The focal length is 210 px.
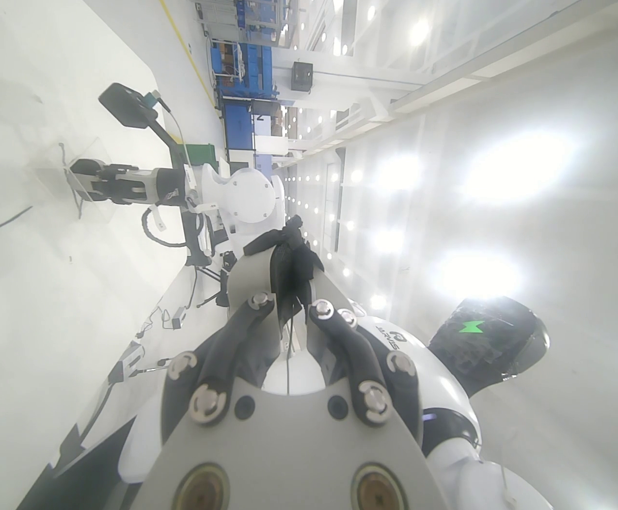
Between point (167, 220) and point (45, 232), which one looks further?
point (167, 220)

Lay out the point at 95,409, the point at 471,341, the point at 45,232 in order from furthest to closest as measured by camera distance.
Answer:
the point at 95,409 > the point at 471,341 > the point at 45,232

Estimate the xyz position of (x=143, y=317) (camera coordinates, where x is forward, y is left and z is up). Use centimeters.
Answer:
(48.1, 38.6, -14.6)

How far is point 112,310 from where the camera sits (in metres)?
0.377

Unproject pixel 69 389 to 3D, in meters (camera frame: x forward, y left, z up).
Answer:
(0.280, 0.330, -0.184)

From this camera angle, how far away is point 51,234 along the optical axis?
267 millimetres

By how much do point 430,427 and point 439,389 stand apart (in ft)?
0.227

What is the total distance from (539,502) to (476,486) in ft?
0.226

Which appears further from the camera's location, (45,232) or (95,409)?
(95,409)

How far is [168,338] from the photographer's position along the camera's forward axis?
87.21 inches

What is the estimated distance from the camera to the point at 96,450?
46.5cm

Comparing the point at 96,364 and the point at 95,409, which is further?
the point at 95,409

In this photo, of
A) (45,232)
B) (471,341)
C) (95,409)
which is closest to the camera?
(45,232)

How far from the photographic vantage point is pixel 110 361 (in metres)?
0.364

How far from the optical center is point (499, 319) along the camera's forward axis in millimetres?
519

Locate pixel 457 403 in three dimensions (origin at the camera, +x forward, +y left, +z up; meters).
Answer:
(0.404, -0.262, -0.264)

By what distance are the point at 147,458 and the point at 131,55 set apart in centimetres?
82.2

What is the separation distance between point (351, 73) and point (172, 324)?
5.186 m

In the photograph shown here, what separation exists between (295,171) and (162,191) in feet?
21.698

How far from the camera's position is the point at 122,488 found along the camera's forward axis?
1.111 ft

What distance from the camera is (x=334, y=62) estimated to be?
4125 mm

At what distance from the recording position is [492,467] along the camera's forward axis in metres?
0.323

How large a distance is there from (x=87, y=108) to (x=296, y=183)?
6511 mm
